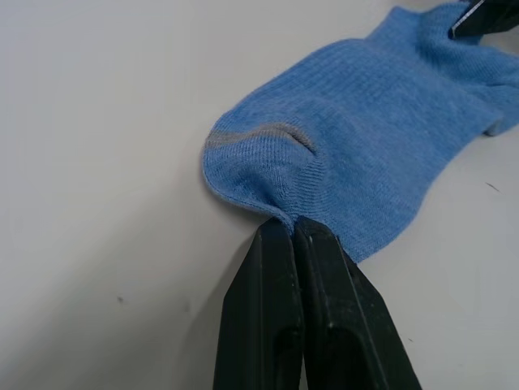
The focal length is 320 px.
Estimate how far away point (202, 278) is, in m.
0.10
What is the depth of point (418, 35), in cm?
16.2
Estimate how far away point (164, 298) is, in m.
0.09
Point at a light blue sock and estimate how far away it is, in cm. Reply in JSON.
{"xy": [341, 144], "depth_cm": 11.2}
